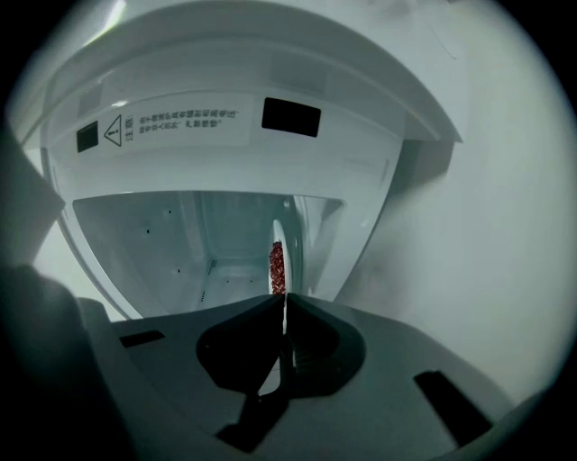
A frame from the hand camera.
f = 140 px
Looking at this photo, what's the depth of the warning label at (181, 122)?
Answer: 3.4 centimetres
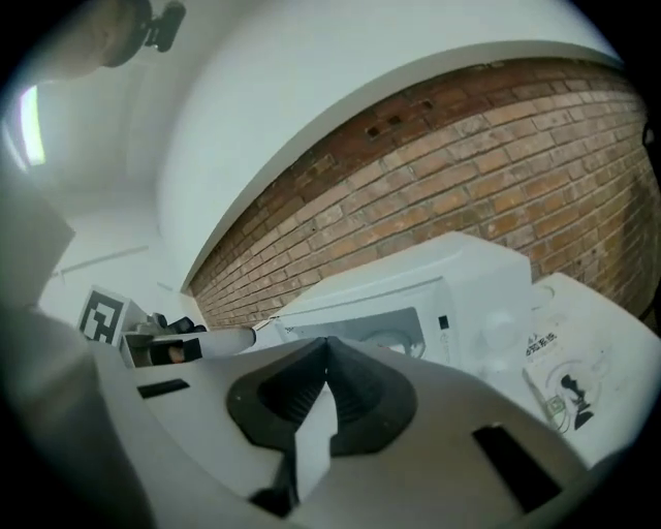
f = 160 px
Looking at this photo, what's the depth of the microwave at (434, 283)?
Answer: 17.3 centimetres
